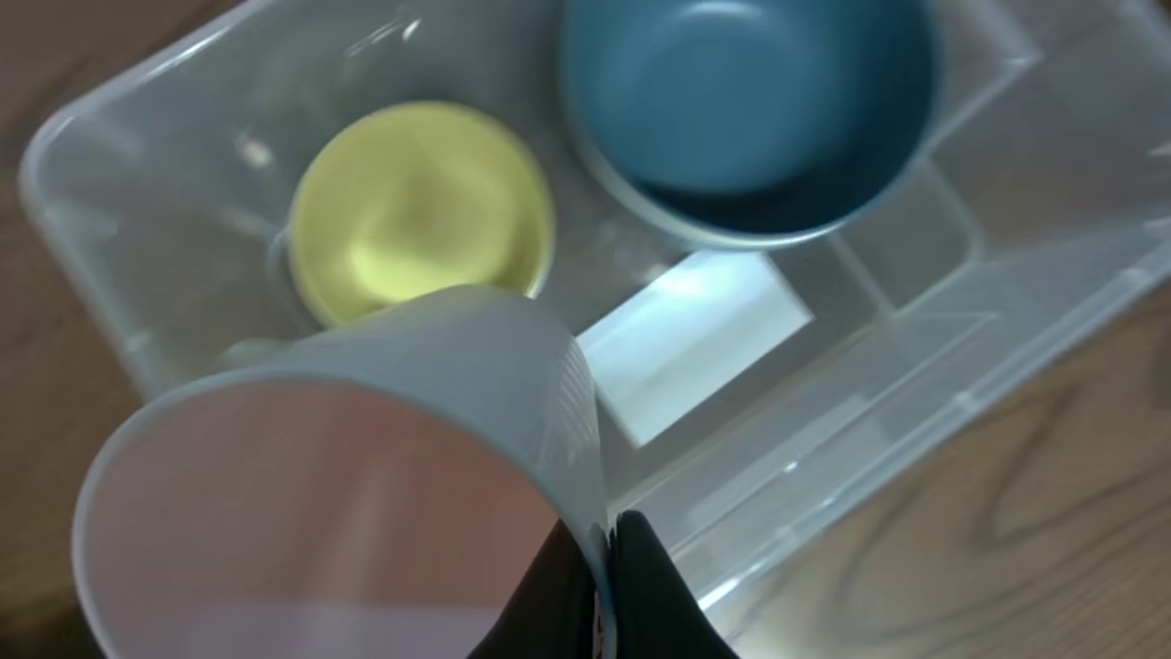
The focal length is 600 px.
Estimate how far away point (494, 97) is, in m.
0.359
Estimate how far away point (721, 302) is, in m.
0.340
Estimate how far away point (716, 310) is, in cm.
33.9
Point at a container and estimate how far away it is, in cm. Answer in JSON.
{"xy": [928, 302], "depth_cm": 34.7}
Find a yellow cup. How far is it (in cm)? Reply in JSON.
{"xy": [421, 220], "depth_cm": 29.3}
